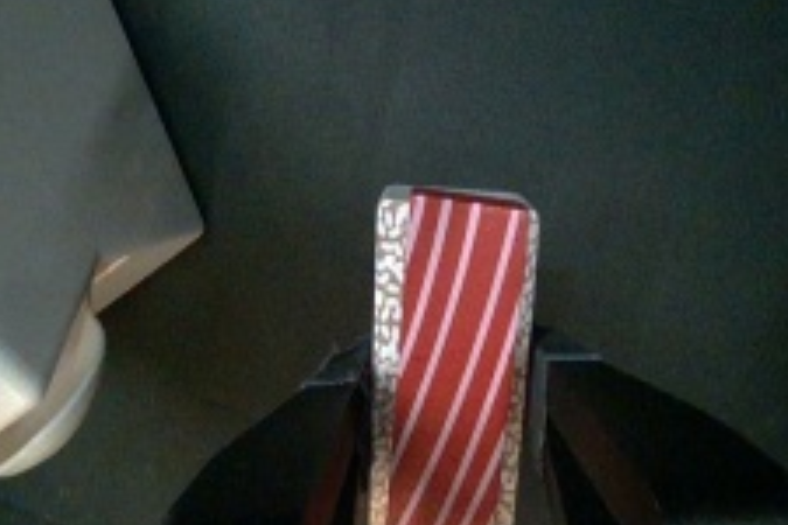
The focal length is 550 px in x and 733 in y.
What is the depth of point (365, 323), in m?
0.208
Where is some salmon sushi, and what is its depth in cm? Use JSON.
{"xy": [457, 456], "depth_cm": 12.3}
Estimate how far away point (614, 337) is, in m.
0.203
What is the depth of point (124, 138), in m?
0.176
